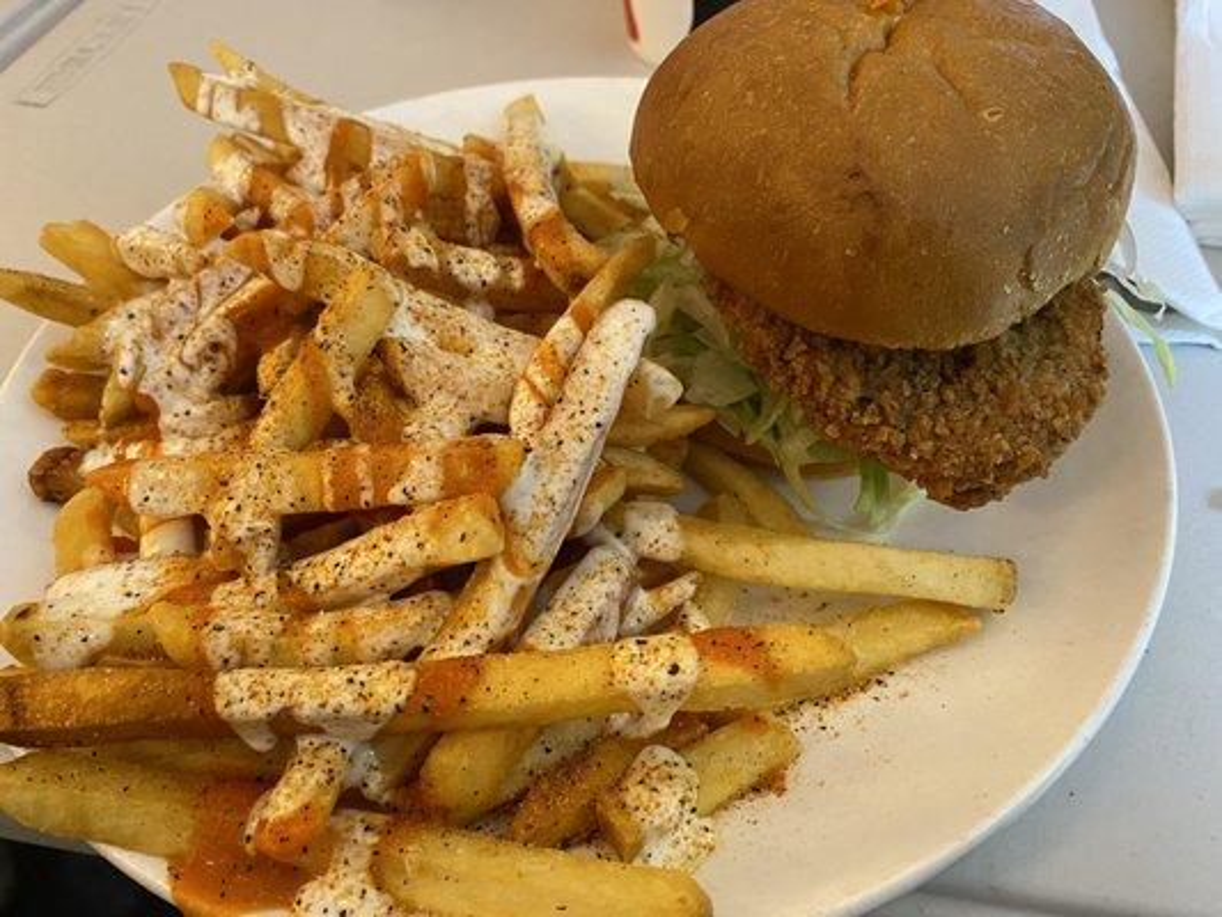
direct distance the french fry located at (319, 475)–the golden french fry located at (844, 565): 11.4 centimeters
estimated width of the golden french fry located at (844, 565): 1.1 centimeters
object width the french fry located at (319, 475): 1.2 centimeters
